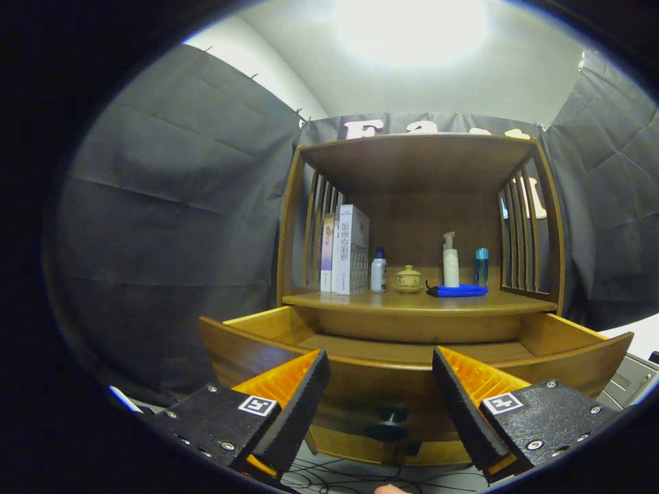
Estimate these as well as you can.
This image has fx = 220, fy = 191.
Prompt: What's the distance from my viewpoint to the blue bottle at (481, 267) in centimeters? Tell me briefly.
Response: 50 centimeters or so.

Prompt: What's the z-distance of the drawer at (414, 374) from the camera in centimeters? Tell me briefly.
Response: It's roughly 16 centimeters from the lens.

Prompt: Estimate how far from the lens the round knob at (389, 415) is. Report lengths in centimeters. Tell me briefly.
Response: It's about 16 centimeters away.

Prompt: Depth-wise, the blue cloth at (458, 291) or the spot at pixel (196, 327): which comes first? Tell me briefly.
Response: The blue cloth at (458, 291) is closer to the camera.

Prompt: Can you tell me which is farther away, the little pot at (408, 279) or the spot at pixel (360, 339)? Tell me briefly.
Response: That would be the little pot at (408, 279).

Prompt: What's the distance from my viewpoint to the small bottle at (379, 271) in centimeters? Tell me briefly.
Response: The camera is 57 centimeters from the small bottle at (379, 271).

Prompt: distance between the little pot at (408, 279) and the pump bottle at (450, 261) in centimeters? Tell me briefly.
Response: 13 centimeters or so.

